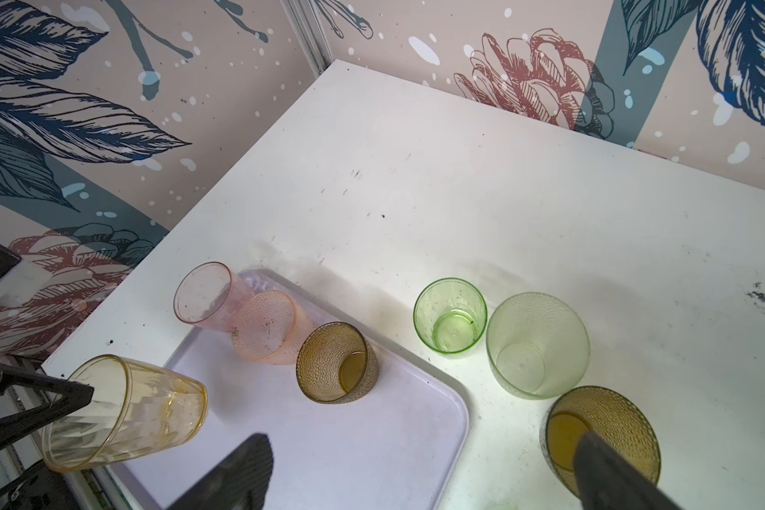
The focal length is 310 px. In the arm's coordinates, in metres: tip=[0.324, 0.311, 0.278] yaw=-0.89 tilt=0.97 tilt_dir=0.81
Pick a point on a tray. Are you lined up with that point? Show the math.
Tray: pixel (368, 455)
Where the gripper would land if it went straight down: (468, 447)
Gap right in the picture ≈ -0.108 m
Gap up in the picture ≈ -0.006 m
Picture right, in the arm's axes = (cos(yaw), sin(yaw)) = (cos(-0.89), sin(-0.89)) = (0.629, -0.777)
Picture up, in the arm's axes = (-sin(yaw), cos(yaw)) = (0.777, 0.629)
Move = gap right × picture right + gap up × picture up = -0.108 × (0.629, -0.777) + (-0.006) × (0.777, 0.629) = (-0.073, 0.080) m
Target = tip + move = (0.324, 0.311) + (-0.073, 0.080) = (0.251, 0.391) m
Length of the move = √((-0.073)² + 0.080²) = 0.108 m
Lined up (within 0.02 m)? 0.108 ≥ 0.02, so no
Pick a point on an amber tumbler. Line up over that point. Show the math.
Amber tumbler: pixel (337, 363)
Where the gripper would land if it went straight down: (468, 447)
Gap right in the picture ≈ -0.147 m
Gap up in the picture ≈ 0.083 m
Picture right, in the arm's axes = (cos(yaw), sin(yaw)) = (cos(-0.89), sin(-0.89)) = (0.629, -0.777)
Picture up, in the arm's axes = (-sin(yaw), cos(yaw)) = (0.777, 0.629)
Move = gap right × picture right + gap up × picture up = -0.147 × (0.629, -0.777) + 0.083 × (0.777, 0.629) = (-0.028, 0.166) m
Target = tip + move = (0.324, 0.311) + (-0.028, 0.166) = (0.296, 0.477) m
Length of the move = √((-0.028)² + 0.166²) = 0.168 m
Lined up to begin with (within 0.02 m)? 0.168 ≥ 0.02, so no
